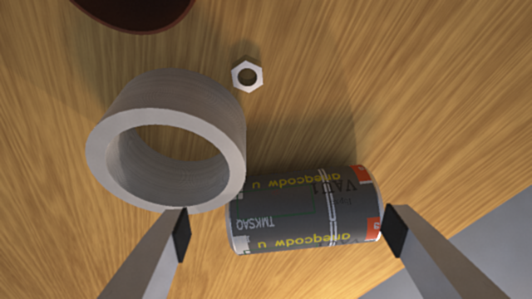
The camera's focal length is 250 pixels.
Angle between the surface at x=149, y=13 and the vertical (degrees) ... 1
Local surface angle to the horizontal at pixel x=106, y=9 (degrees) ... 90
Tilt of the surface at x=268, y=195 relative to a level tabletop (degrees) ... 79
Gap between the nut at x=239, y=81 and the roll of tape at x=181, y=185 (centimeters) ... 0.9
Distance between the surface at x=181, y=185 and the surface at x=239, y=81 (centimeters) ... 9.6
